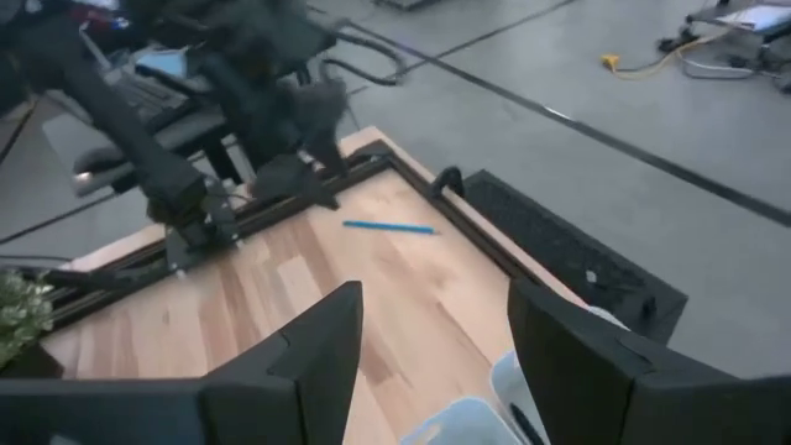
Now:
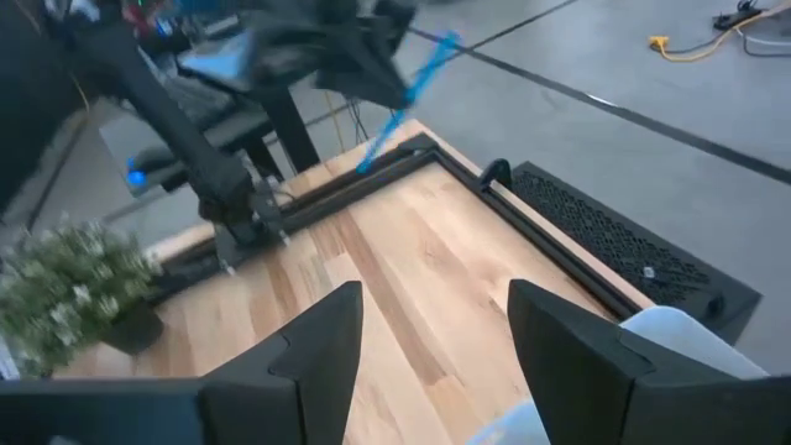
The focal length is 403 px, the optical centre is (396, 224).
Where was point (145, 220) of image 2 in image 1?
[92, 222]
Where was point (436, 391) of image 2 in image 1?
[382, 389]
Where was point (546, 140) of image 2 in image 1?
[505, 149]
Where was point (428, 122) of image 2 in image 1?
[386, 129]
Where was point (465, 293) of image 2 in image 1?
[414, 296]
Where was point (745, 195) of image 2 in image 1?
[683, 206]
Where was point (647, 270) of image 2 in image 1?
[589, 274]
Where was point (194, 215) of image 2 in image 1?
[143, 218]
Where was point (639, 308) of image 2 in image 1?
hidden
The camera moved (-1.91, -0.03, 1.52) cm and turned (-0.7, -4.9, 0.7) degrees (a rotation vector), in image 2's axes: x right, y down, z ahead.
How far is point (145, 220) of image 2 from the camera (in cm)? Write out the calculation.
Same point in image 1: (92, 222)
Lens distortion: small
Corrected for the turn = (92, 222) rotated by (0.7, 4.9, -0.7) degrees = (143, 221)
Parallax in x = 143 - 145 = -2 px, too small to triangulate
Estimated depth ≈ 264.5 cm
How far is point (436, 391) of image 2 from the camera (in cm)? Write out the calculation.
Same point in image 1: (382, 389)
Lens distortion: small
Corrected for the turn = (382, 389) rotated by (0.7, 4.9, -0.7) degrees = (418, 383)
Parallax in x = 418 - 436 = -18 px
Pixels from centre = 418 - 396 = 22 px
Depth = (focal length · move right - pixels from centre · move ahead) / parallax = (403 · (-1.91) - 22 · 1.52) / (-18) = (-769.73 - 33.44) / (-18) = -803.17 / (-18) = 44.6 cm
